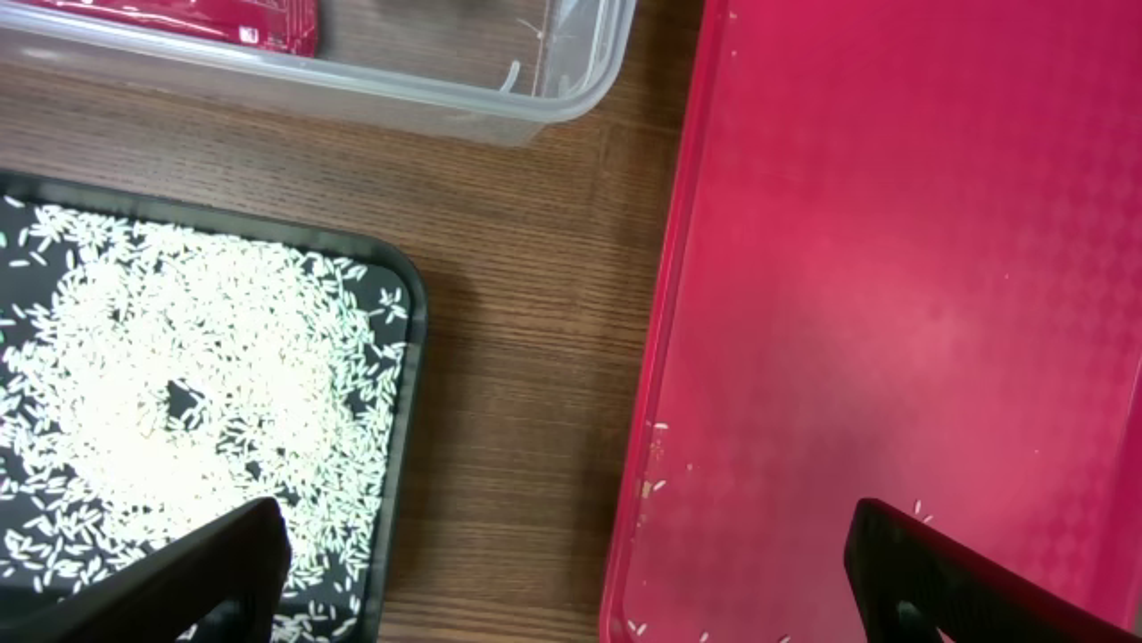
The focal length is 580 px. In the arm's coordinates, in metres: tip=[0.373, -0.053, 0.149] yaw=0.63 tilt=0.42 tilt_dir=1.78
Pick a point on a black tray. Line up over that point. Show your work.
Black tray: at (29, 188)
Going straight down, the gripper lands at: (504, 374)
Gap right in the picture ≈ -0.174 m
Gap up in the picture ≈ 0.074 m
Picture right, in the arm's axes = (cos(yaw), sin(yaw)) = (cos(0.63), sin(0.63)) = (0.808, 0.589)
Picture up, in the arm's axes = (-sin(yaw), cos(yaw)) = (-0.589, 0.808)
Move = gap right * picture right + gap up * picture up = -0.174 * (0.808, 0.589) + 0.074 * (-0.589, 0.808) = (-0.184, -0.043) m
New position = tip + move = (0.373, -0.053) + (-0.184, -0.043) = (0.189, -0.096) m
Length of the move = sqrt((-0.184)^2 + (-0.043)^2) = 0.189 m
Lined up before the move (within 0.02 m)? 0.189 >= 0.02, so no
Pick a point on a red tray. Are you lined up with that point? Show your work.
Red tray: at (894, 345)
Going straight down, the gripper lands at: (504, 374)
Gap right in the picture ≈ 0.192 m
Gap up in the picture ≈ 0.010 m
Picture right, in the arm's axes = (cos(yaw), sin(yaw)) = (cos(0.63), sin(0.63)) = (0.808, 0.589)
Picture up, in the arm's axes = (-sin(yaw), cos(yaw)) = (-0.589, 0.808)
Move = gap right * picture right + gap up * picture up = 0.192 * (0.808, 0.589) + 0.010 * (-0.589, 0.808) = (0.149, 0.121) m
New position = tip + move = (0.373, -0.053) + (0.149, 0.121) = (0.522, 0.068) m
Length of the move = sqrt(0.149^2 + 0.121^2) = 0.192 m
Lined up (within 0.02 m)? 0.192 >= 0.02, so no
